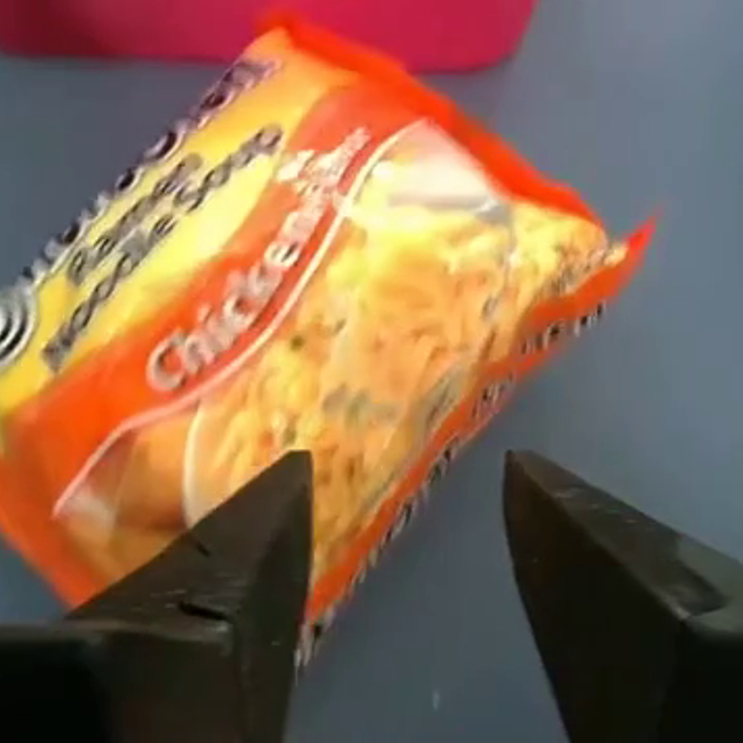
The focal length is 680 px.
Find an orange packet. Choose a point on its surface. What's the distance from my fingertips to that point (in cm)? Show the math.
Where the fingertips would meet: at (423, 486), depth: about 10.9 cm
Orange packet: at (315, 282), depth: about 13.4 cm
Ahead = object depth - fingertip depth = 13.4 - 10.9 = 2.5 cm
Right of the fingertips: about -1.9 cm
Down from the fingertips: about -3.6 cm
Straight-line distance = sqrt(ahead^2 + right^2 + down^2) = sqrt(2.5^2 + (-1.9)^2 + (-3.6)^2) = 4.8 cm
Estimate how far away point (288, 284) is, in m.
0.134
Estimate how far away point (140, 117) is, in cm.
20.7
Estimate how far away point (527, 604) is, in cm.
9.8
